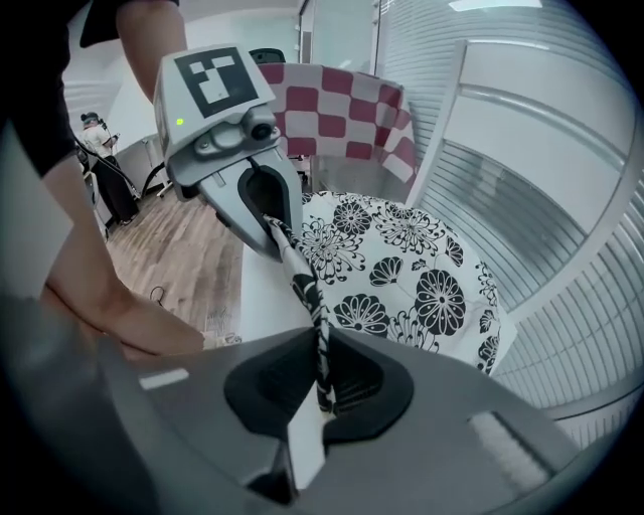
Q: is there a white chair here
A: yes
